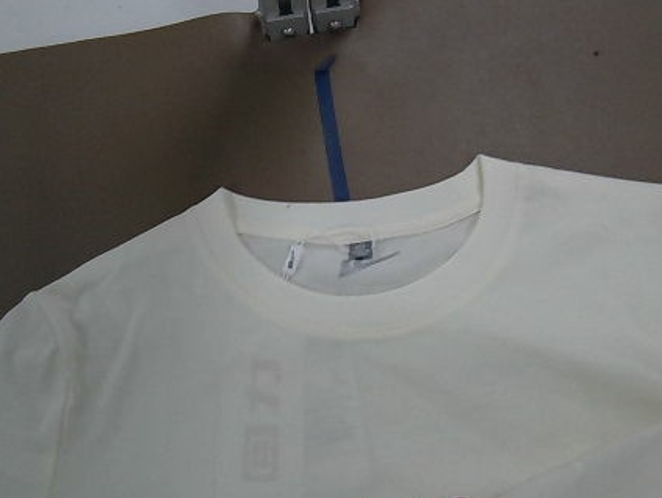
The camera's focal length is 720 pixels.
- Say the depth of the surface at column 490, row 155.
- 18.2 inches
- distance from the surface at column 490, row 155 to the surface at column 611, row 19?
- 5.4 inches
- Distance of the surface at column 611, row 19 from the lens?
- 19.5 inches
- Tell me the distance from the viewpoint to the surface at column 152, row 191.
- 18.3 inches
